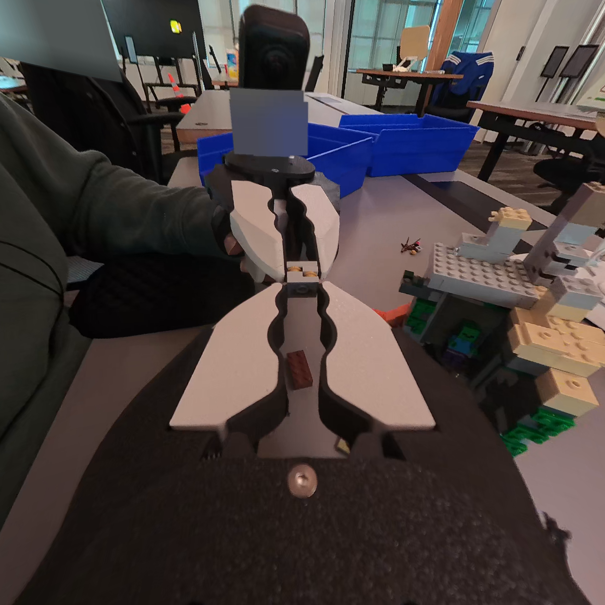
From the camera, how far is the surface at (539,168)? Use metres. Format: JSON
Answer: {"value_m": 1.785}
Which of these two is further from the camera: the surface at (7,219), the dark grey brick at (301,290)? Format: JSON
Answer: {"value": "surface at (7,219)"}
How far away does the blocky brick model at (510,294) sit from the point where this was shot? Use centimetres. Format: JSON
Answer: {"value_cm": 16.9}
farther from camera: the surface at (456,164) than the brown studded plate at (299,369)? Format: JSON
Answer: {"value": true}
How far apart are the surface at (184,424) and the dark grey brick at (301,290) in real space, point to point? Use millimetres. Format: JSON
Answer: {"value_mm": 85}
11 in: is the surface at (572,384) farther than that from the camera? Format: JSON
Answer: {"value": false}
